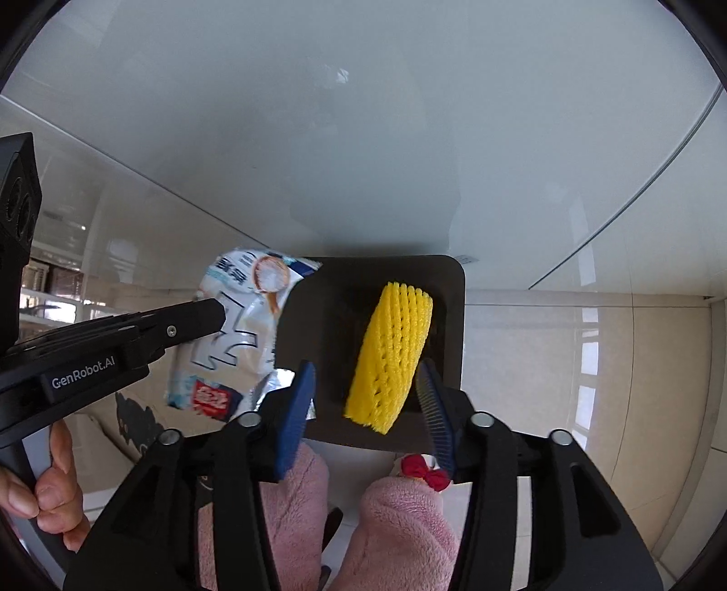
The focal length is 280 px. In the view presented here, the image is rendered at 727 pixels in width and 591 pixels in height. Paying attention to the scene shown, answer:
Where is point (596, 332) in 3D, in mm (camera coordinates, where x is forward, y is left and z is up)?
(475, -543, -78)

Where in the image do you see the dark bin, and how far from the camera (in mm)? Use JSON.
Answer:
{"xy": [455, 291], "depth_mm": 263}

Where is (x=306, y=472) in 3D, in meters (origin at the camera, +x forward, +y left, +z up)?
(0.442, 0.103, -0.324)

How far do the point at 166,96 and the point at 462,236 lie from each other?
0.275 m

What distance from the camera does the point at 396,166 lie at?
0.164 m

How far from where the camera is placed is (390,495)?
1.371ft

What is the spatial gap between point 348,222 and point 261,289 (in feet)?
0.415

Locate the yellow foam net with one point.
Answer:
(393, 355)

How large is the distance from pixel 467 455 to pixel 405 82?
142 mm

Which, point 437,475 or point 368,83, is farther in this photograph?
point 437,475

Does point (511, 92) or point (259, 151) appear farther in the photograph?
point (259, 151)

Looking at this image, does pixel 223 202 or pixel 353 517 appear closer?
pixel 223 202

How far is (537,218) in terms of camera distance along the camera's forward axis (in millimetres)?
204

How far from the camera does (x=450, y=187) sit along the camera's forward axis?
18.2cm

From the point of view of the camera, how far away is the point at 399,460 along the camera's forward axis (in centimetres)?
51.4

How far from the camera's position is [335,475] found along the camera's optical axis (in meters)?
0.589

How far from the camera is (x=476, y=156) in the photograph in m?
0.142

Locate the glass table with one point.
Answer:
(364, 136)

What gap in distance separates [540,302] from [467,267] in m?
0.290

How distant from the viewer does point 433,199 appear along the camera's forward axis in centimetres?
20.2
